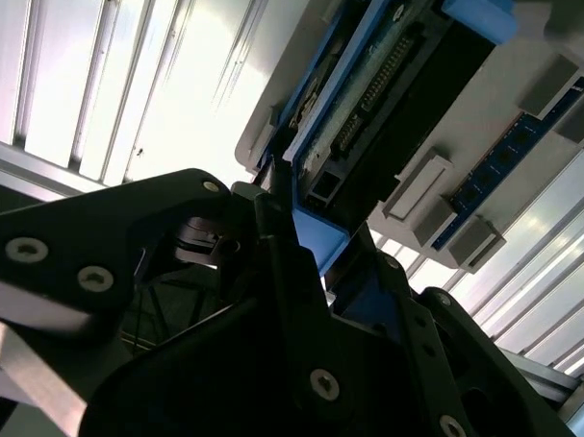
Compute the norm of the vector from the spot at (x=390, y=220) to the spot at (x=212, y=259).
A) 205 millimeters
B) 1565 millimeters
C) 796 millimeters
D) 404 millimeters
A) 205 millimeters
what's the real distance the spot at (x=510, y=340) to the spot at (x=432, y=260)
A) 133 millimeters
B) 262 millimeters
A) 133 millimeters
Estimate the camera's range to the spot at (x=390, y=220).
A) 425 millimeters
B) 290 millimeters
B) 290 millimeters
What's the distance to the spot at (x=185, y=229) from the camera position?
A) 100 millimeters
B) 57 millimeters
A) 100 millimeters
